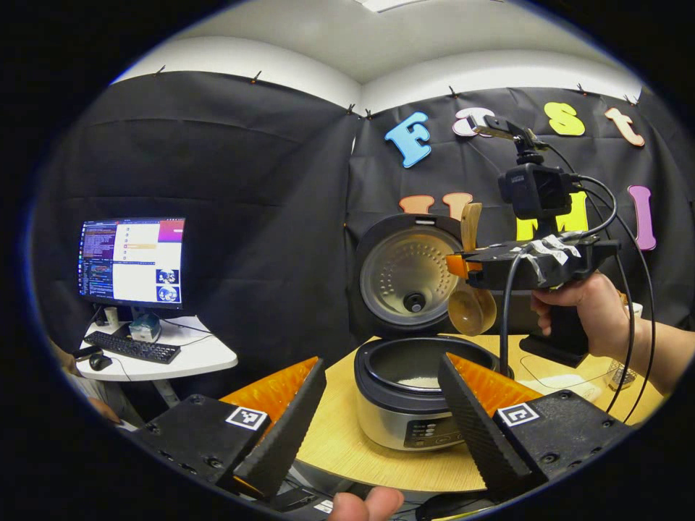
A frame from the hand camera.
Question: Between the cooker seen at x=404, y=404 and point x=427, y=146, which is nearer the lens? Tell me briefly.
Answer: The cooker seen at x=404, y=404, I think.

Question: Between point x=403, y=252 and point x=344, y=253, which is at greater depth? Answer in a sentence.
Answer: Point x=344, y=253 is more distant.

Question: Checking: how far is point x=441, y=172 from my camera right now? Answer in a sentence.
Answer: It's about 829 millimeters away.

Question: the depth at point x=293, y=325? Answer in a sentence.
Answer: The depth is 937 millimeters.

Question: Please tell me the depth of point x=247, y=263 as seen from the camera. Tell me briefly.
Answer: About 881 millimeters from the camera.

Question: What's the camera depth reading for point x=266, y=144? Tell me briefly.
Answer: Maybe 836 millimeters.

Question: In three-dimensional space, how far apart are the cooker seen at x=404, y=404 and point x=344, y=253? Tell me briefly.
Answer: Around 882 millimeters, point to point.

